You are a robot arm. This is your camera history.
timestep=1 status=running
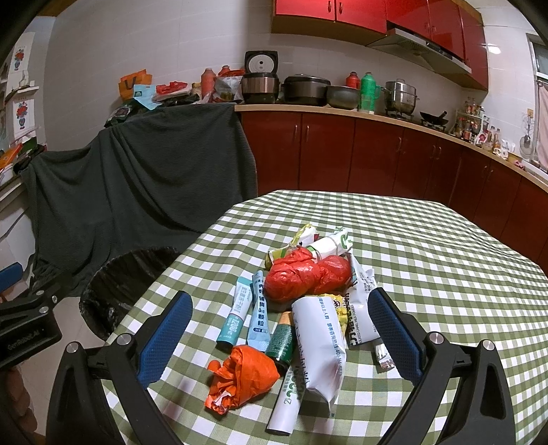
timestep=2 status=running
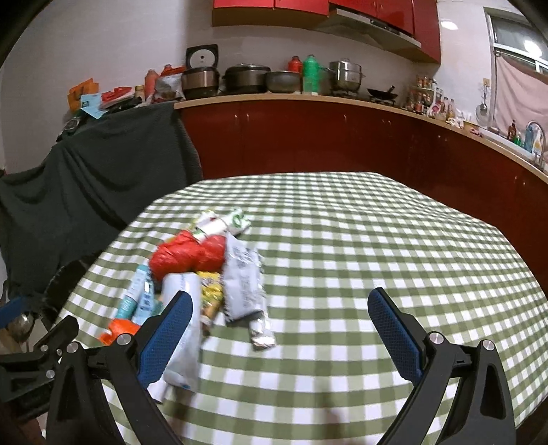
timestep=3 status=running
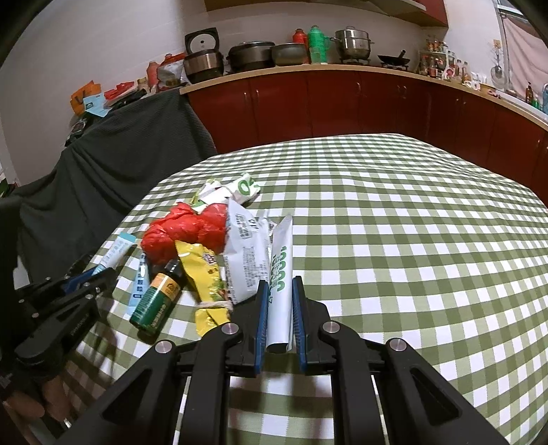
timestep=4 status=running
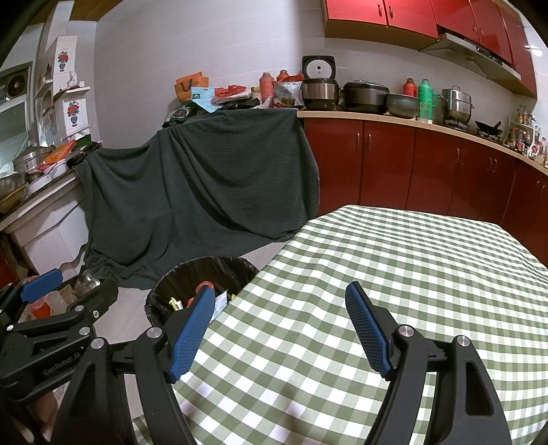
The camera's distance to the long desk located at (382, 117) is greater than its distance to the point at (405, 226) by twenty-five inches.
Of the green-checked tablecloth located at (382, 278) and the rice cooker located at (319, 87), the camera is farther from the rice cooker.
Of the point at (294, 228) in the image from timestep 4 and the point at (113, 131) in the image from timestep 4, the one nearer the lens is the point at (294, 228) in the image from timestep 4.
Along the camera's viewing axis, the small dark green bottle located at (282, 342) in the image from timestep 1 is six inches out.
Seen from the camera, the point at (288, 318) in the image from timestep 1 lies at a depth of seven inches.
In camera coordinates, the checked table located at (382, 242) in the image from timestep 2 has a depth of eleven inches.
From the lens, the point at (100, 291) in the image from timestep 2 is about eight inches away.
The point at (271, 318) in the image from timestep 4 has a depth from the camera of nine inches.
